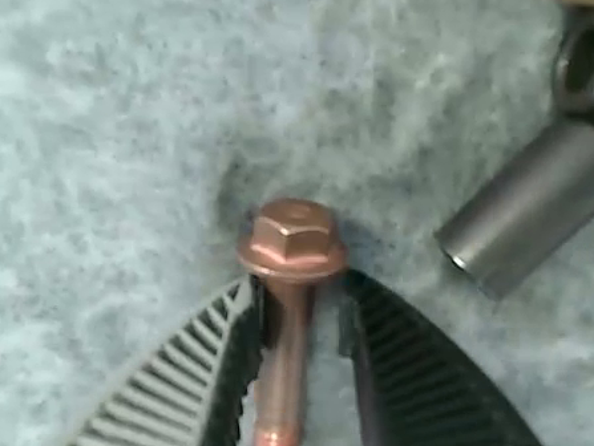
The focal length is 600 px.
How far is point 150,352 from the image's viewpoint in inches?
3.97

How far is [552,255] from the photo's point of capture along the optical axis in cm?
11.6

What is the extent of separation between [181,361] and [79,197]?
0.123 feet

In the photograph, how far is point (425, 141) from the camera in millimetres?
108

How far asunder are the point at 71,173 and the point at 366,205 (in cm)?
5.4

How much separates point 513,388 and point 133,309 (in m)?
0.08

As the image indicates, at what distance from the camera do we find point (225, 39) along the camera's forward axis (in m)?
0.10

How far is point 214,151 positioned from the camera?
0.360ft

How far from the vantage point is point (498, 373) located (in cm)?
12.4

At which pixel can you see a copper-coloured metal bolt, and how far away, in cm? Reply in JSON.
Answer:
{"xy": [283, 393], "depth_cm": 11.9}

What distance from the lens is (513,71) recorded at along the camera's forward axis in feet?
0.34

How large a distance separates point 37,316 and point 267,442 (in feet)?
0.17

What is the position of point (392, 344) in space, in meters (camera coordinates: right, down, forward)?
(0.017, 0.021, 0.104)

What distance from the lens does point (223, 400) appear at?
0.312 ft

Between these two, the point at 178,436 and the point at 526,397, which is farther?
the point at 526,397

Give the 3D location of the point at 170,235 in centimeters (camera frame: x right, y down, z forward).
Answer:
(-2.4, 0.2, 11.5)
